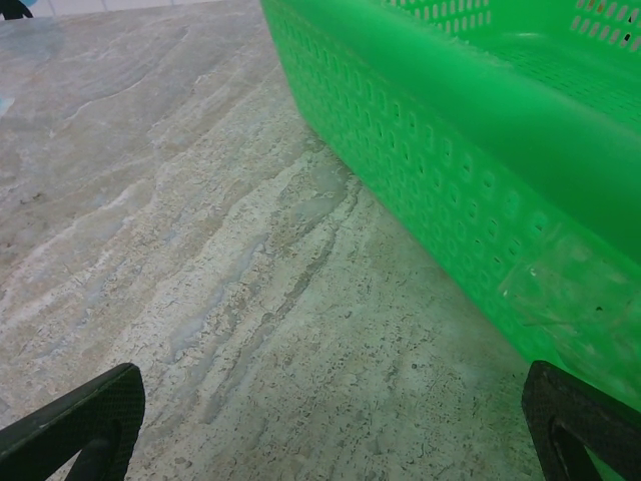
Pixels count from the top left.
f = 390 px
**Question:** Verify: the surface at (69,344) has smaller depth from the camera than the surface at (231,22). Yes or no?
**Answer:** yes

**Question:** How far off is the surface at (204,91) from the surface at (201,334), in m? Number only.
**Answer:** 0.195

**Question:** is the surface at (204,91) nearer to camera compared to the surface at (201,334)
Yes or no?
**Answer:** no

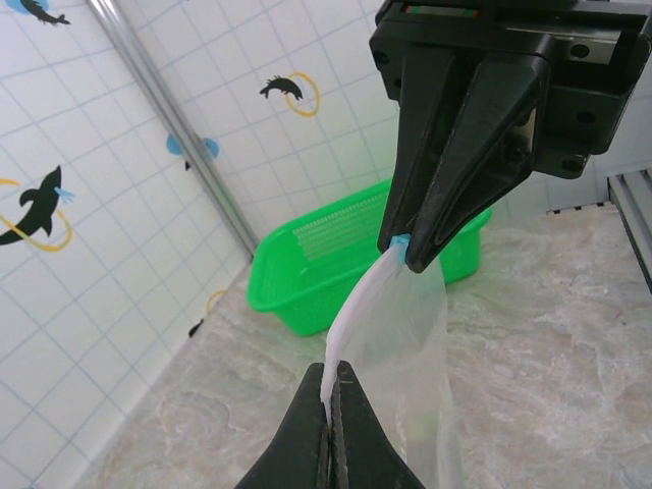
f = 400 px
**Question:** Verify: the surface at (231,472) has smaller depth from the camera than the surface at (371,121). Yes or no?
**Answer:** yes

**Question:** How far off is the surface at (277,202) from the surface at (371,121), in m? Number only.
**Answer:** 0.287

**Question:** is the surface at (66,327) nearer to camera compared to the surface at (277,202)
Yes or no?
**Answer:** yes

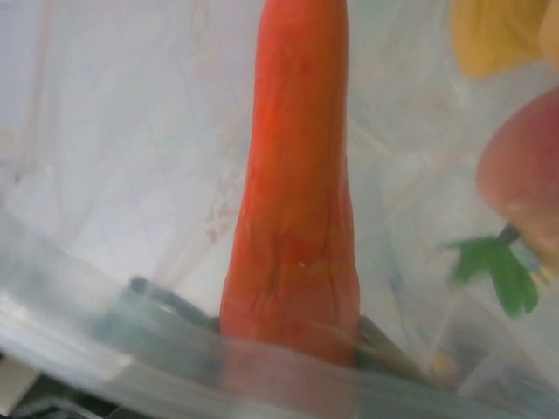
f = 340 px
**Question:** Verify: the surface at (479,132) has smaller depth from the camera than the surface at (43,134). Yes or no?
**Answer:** yes

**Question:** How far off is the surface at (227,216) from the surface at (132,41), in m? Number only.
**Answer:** 0.376

